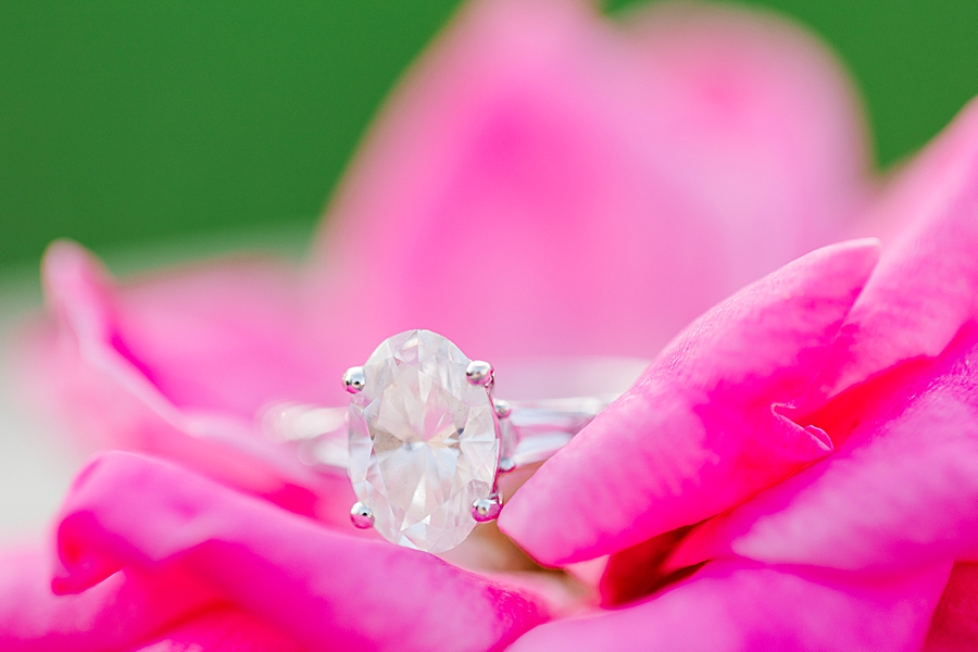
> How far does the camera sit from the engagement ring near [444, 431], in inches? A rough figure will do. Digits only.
2
